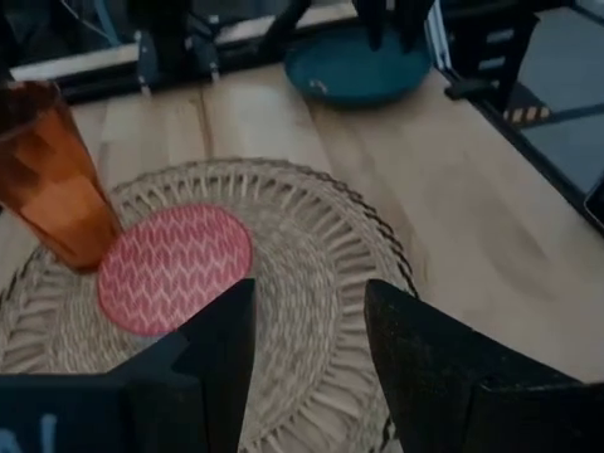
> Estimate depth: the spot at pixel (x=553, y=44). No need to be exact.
230 cm
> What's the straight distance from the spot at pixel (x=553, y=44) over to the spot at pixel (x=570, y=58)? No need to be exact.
16 cm
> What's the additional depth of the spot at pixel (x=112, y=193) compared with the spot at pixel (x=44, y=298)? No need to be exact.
9 cm
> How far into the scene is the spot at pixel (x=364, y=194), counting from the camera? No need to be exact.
43 cm
